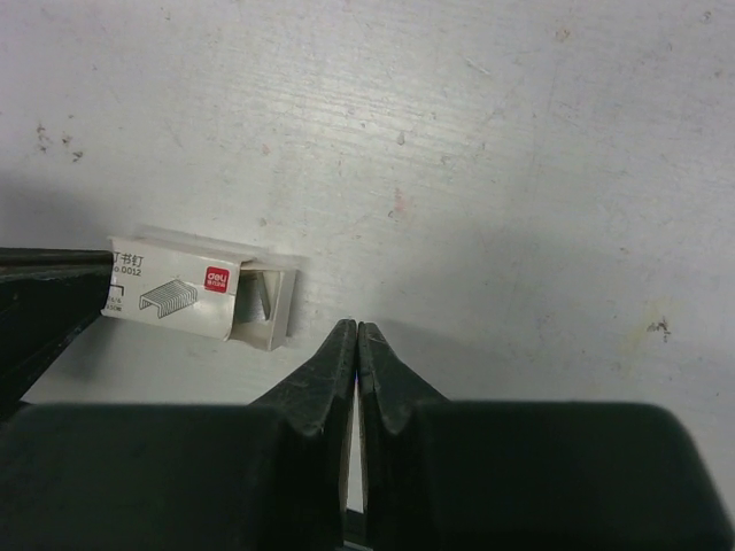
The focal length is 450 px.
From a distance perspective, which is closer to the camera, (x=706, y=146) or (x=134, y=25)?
(x=706, y=146)

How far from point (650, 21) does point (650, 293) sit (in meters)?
0.089

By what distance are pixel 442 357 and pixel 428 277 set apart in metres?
0.031

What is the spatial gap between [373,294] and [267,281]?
41 millimetres

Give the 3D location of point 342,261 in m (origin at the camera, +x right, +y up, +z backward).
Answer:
(-0.008, 0.005, -0.170)

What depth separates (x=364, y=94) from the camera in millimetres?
160

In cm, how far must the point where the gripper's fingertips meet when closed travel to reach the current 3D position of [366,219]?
4.2

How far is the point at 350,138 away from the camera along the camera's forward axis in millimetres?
163

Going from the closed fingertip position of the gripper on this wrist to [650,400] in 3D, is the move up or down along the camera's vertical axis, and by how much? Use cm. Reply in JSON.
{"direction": "down", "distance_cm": 2.7}

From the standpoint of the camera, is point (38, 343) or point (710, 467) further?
point (38, 343)

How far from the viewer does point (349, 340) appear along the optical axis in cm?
12.8

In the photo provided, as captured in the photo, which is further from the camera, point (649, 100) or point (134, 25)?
point (134, 25)

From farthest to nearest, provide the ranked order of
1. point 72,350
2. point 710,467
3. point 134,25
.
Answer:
point 72,350 > point 134,25 > point 710,467

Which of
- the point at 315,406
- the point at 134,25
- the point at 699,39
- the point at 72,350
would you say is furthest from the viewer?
the point at 72,350

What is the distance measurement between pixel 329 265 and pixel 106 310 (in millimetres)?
85

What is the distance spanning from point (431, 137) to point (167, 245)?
106 mm

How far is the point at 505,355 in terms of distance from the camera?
0.166m

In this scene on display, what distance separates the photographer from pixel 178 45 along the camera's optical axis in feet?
0.548

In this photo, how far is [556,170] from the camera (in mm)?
154

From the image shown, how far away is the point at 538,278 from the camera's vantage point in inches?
6.30

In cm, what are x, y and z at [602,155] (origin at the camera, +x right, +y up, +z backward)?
(8.0, 4.0, -15.1)

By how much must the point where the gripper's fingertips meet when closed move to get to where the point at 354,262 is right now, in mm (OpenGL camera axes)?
(-1, 23, -20)

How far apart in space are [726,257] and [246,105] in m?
0.176

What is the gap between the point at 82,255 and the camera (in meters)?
0.167

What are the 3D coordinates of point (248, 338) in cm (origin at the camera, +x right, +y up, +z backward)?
(-4.5, -2.5, -17.5)

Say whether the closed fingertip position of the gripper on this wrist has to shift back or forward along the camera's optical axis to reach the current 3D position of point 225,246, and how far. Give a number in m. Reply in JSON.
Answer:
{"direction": "forward", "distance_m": 0.027}

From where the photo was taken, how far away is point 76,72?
0.175 meters
